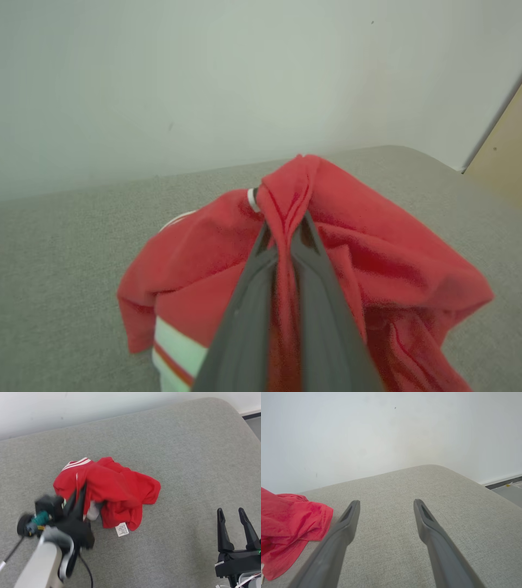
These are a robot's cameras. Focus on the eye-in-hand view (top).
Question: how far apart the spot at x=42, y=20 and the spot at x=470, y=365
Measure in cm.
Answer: 52.8 centimetres

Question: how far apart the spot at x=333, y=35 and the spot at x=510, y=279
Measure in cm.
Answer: 46.4 centimetres

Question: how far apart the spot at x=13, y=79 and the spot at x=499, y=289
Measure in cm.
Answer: 58.2 centimetres

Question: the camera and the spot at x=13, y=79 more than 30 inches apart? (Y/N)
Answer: N

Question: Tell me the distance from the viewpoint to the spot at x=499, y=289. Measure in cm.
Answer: I'd say 24.0 centimetres.

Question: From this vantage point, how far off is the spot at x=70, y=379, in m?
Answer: Around 0.138 metres.

